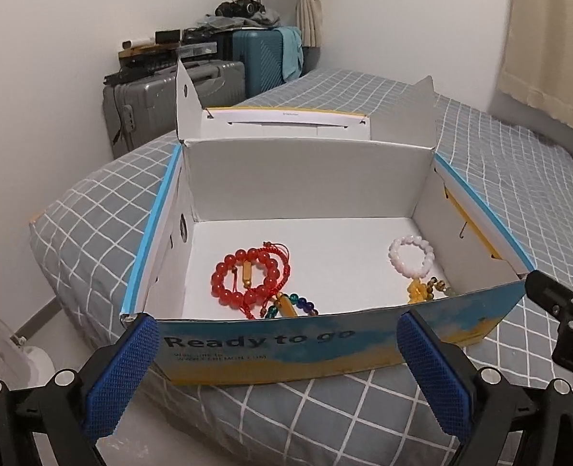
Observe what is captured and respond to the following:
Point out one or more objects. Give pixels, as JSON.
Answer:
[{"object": "red bead bracelet", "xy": [246, 276]}]

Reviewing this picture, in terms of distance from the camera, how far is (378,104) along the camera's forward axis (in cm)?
96.7

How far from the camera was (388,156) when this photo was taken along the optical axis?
1.191 feet

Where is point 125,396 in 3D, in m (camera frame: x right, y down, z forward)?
(-0.052, 0.053, 0.075)

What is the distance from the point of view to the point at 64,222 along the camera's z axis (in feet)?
1.236

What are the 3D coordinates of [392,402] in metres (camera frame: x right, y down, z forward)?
(0.098, 0.154, 0.225)

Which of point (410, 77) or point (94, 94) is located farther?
point (410, 77)

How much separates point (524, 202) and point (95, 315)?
0.899m

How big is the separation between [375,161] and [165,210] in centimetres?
26.4

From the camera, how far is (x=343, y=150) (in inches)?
13.85

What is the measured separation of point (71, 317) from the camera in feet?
1.232

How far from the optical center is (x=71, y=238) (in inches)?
14.05

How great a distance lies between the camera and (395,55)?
108.6 cm

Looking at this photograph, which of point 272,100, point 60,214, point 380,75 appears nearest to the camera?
point 60,214

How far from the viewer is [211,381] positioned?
23.0 cm

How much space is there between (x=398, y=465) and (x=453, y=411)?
0.199 metres

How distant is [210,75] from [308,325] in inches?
35.28

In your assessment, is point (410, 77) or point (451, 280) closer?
point (451, 280)
